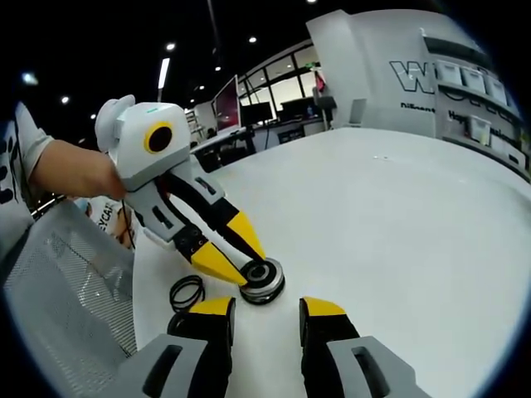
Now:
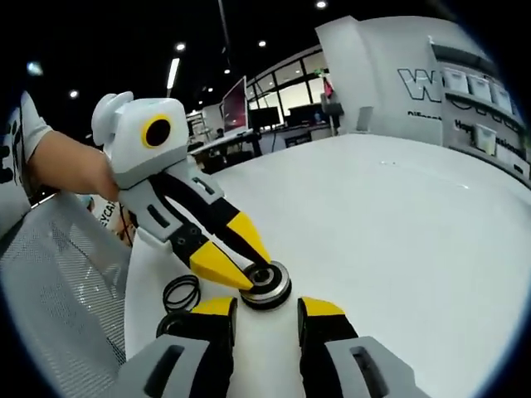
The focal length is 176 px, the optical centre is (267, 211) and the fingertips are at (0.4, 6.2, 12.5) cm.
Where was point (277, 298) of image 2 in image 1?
[272, 292]
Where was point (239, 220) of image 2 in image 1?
[238, 219]
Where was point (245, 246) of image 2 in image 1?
[243, 244]
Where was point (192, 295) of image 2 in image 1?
[197, 294]
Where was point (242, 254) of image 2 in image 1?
[242, 251]
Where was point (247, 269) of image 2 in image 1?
[246, 266]
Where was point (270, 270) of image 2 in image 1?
[265, 266]
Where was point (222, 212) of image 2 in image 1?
[223, 212]
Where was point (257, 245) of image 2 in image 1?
[254, 243]
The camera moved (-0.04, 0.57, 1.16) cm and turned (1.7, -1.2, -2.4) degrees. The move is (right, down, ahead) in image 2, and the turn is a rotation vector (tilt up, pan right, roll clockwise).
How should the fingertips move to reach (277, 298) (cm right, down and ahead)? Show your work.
Match in image 1: (272, 292)
Lens distortion: small
Without the rotation = (272, 292) rotated by (-1.7, 1.2, 2.4) degrees = (272, 299)
Shift in x = 272 − 277 = -5 px, too small to triangulate
Depth ≈ 12.0 cm
Right of the camera ≈ 0.8 cm
Down from the camera ≈ 6.5 cm
From the fingertips = (right, down, depth) − fingertips = (0.8, 6.5, 12.0) − (0.4, 6.2, 12.5) = (0.4, 0.3, -0.5) cm
Between the fingers? yes
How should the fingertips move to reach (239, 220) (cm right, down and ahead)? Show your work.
Match in image 1: (238, 219)
Lens distortion: small
Without the rotation = (238, 219) rotated by (-1.7, 1.2, 2.4) degrees = (241, 223)
Shift in y = 223 − 220 = 3 px, too small to triangulate
Depth ≈ 14.4 cm
Right of the camera = (x − centre x) × depth / focal length = (239 − 267) × 14.4 / 176 = -2.3 cm
Down from the camera = (y − centre y) × depth / focal length = (220 − 211) × 14.4 / 176 = 0.7 cm
From the fingertips = (right, down, depth) − fingertips = (-2.3, 0.7, 14.4) − (0.4, 6.2, 12.5) = (-2.7, -5.5, 1.9) cm
Between the fingers? no
